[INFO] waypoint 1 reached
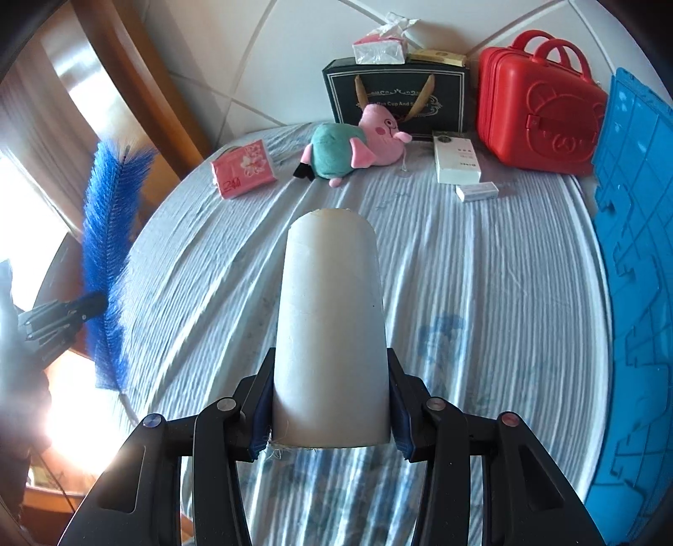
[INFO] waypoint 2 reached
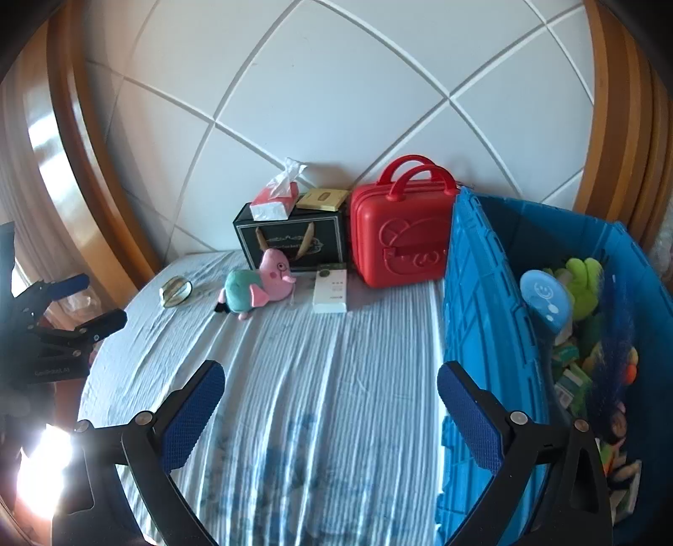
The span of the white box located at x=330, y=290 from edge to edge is 3 in.
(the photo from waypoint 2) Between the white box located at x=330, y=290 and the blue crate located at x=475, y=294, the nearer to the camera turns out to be the blue crate.
